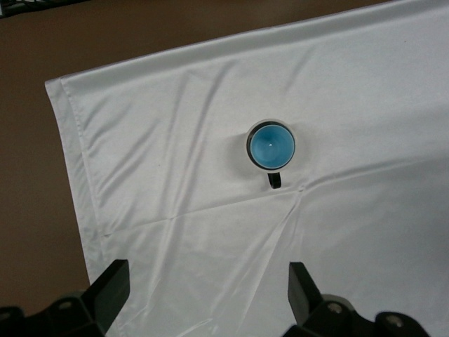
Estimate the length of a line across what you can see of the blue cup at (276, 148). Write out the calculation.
Actual size ≈ 8.2 cm
Edge pixels: (255, 165), (293, 135)
Apparent size = √((293 − 255)² + (165 − 135)²) = 48 px
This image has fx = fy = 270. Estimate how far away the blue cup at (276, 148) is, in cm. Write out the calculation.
Depth = focal length × actual size / apparent size = 270 × 8.2 / 48 = 46.1 cm
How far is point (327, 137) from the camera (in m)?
0.553
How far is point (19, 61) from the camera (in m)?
0.584
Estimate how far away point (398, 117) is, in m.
0.544
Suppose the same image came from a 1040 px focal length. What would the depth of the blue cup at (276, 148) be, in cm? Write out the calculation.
Depth = focal length × actual size / apparent size = 1040 × 8.2 / 48 = 177.7 cm
